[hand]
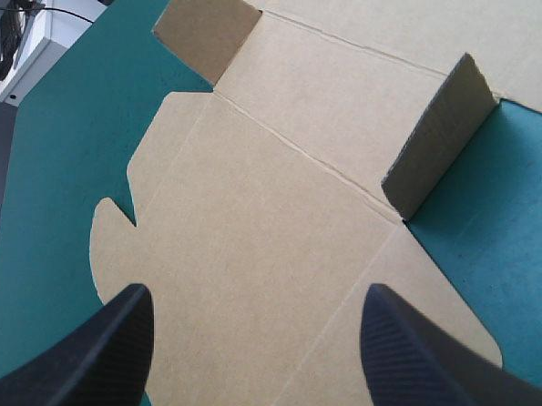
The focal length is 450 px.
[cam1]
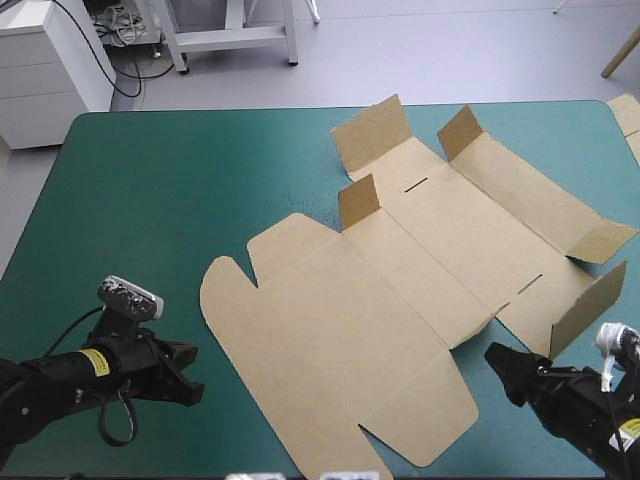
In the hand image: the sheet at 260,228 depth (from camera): 15.7 inches
